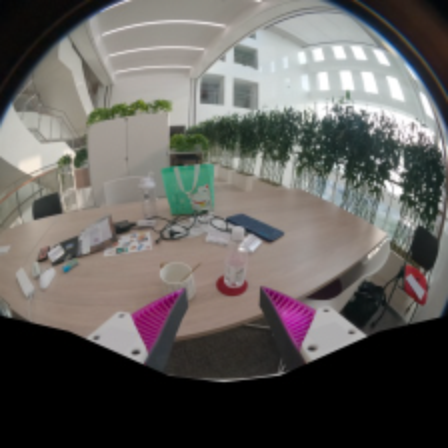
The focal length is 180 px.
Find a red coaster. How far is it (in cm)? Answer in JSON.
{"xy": [221, 287], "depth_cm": 46.7}
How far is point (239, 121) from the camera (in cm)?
355.7
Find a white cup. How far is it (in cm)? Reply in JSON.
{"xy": [171, 275], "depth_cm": 44.0}
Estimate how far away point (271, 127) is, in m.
2.833
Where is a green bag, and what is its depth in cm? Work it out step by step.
Pixel: (191, 189)
Opposite edges: (167, 189), (213, 189)
Apparent size = 213 - 167 = 46 px
Real size: about 23.9 cm
Depth = focal length * real size / apparent size = 180 * 23.9 / 46 = 93.5 cm
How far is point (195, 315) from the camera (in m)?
0.376
